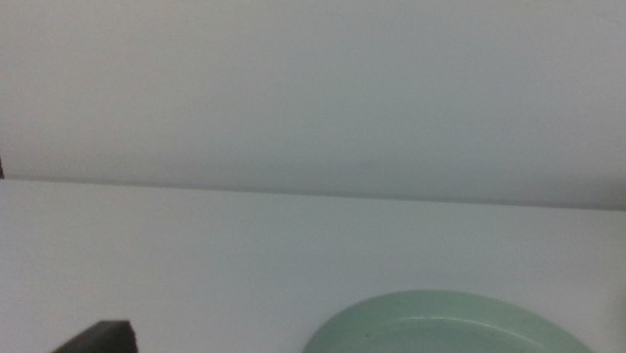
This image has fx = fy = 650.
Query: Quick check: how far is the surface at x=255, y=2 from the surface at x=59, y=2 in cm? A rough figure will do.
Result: 16
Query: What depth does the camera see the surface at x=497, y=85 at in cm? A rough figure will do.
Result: 57
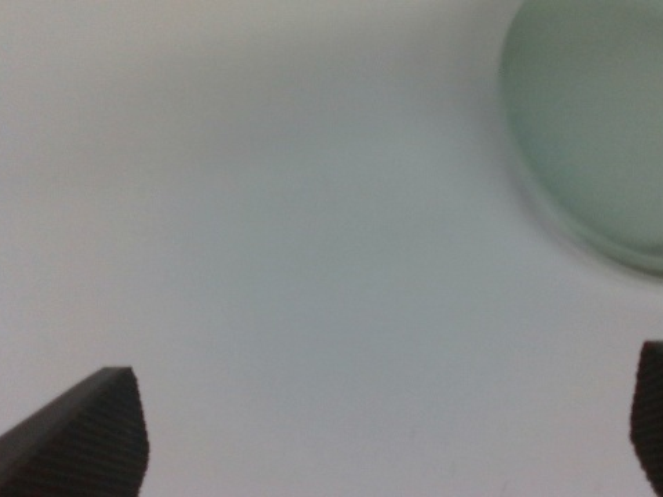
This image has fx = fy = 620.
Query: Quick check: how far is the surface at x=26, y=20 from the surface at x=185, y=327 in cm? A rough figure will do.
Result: 25
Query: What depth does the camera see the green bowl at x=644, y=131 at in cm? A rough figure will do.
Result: 39
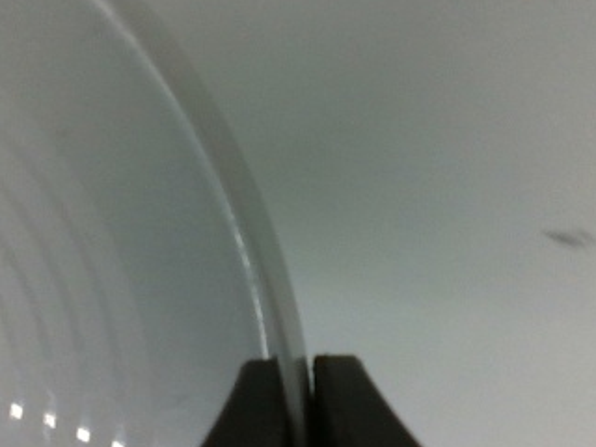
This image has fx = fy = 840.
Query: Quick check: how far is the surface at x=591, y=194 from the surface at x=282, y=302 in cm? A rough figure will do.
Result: 8
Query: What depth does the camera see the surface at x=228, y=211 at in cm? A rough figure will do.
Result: 23
